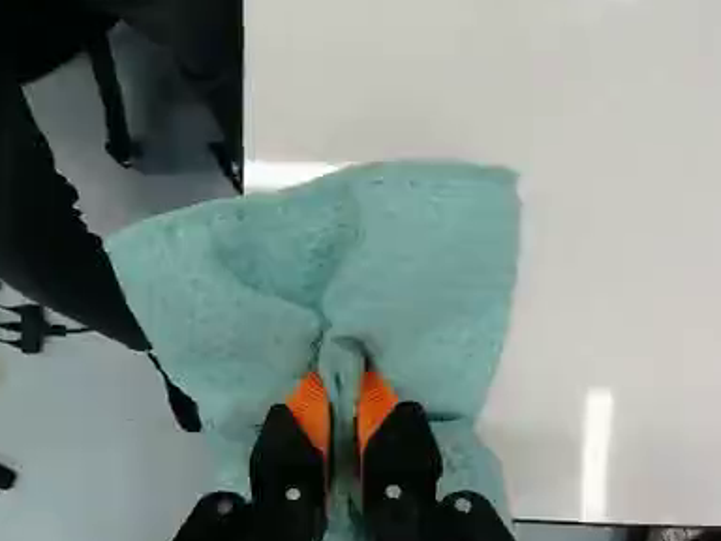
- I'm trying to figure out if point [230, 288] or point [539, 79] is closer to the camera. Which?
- Point [230, 288].
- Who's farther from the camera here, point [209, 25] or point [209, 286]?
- Point [209, 25].
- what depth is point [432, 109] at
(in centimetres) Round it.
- ~20 cm.
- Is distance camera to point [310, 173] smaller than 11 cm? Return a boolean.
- False
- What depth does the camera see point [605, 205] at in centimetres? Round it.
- ~20 cm.
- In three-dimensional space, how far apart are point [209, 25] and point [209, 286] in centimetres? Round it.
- ~34 cm.
